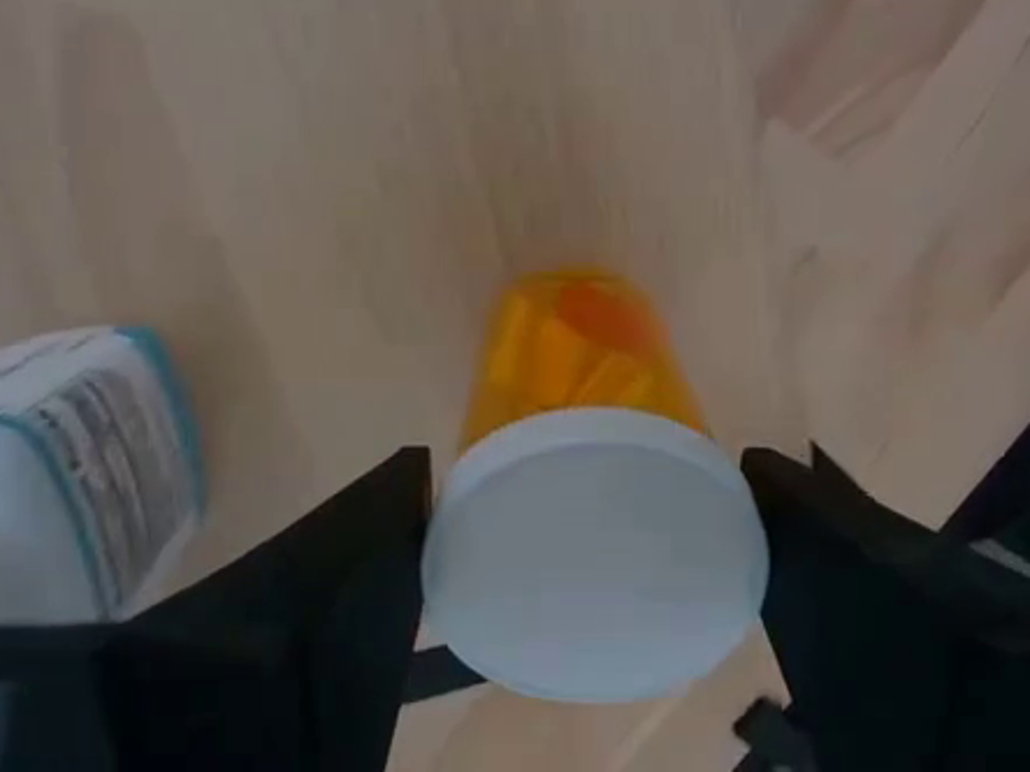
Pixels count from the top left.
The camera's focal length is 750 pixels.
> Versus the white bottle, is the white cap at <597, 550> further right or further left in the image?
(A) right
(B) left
(A)
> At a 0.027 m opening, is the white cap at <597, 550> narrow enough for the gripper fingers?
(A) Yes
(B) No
(B)
